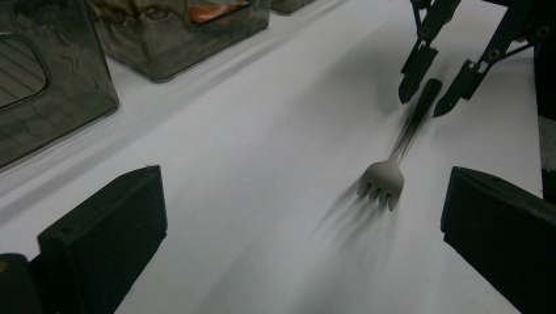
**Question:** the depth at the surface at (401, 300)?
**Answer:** About 12.9 centimetres

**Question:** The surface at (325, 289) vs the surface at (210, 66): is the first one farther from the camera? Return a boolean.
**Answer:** False

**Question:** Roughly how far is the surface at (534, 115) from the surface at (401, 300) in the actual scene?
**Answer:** About 22.3 centimetres

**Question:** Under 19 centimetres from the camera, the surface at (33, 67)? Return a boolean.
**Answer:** True

